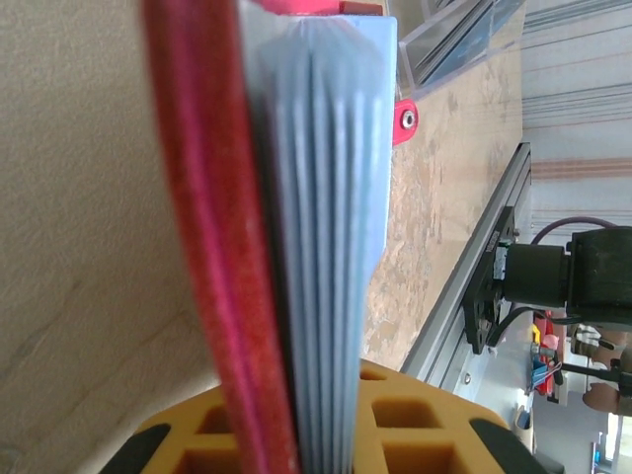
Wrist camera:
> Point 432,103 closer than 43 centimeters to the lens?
Yes.
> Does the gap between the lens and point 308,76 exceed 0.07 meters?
No.
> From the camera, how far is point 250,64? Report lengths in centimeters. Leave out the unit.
3.8
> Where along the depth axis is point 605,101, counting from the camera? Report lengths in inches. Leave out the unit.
21.4
